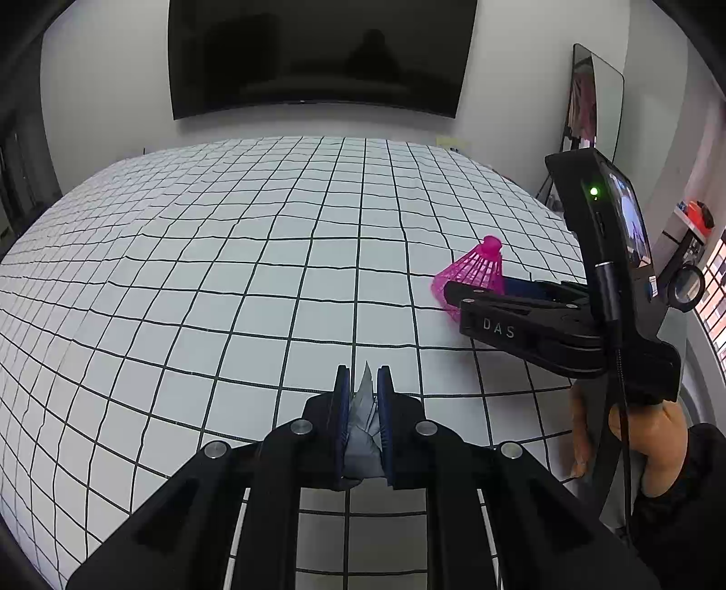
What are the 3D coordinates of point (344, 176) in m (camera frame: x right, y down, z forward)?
(-0.029, -0.191, 0.386)

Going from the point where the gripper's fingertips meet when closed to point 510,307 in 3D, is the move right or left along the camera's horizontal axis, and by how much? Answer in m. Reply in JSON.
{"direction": "right", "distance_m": 0.076}

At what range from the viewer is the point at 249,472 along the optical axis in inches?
2.38

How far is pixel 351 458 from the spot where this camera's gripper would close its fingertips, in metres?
0.05

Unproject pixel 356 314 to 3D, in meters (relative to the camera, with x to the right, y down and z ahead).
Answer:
(-0.005, 0.008, 0.216)

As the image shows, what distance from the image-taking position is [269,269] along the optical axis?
0.24 metres

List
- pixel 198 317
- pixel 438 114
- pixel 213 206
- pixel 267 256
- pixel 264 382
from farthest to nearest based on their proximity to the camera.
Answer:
pixel 438 114 > pixel 213 206 > pixel 267 256 > pixel 198 317 > pixel 264 382

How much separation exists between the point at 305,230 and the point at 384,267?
0.314 ft

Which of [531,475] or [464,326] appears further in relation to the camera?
[464,326]

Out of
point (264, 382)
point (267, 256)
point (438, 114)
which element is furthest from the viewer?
point (438, 114)

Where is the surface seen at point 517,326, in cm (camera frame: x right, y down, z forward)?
(6.9, 1.0, 11.2)

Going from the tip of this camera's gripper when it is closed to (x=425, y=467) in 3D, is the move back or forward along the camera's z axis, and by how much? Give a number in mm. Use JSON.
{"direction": "back", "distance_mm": 68}

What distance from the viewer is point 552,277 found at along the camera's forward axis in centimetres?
27.6

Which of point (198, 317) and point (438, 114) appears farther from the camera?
point (438, 114)

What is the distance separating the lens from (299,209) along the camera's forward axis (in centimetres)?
31.1

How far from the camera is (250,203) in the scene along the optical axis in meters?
0.32

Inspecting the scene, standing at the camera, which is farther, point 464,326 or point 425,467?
point 464,326

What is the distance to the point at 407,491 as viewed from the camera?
0.435 feet

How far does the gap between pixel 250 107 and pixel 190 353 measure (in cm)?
137.1

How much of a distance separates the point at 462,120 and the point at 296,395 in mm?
1422

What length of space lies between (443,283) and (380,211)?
0.14m

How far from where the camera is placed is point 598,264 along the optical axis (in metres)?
0.08

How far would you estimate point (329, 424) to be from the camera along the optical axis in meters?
0.08

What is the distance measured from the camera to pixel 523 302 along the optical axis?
0.13 meters

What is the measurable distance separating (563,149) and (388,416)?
5.272 ft

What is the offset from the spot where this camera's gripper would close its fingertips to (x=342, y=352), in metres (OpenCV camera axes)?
(-0.015, -0.001, 0.062)

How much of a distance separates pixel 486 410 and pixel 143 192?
1.883 ft
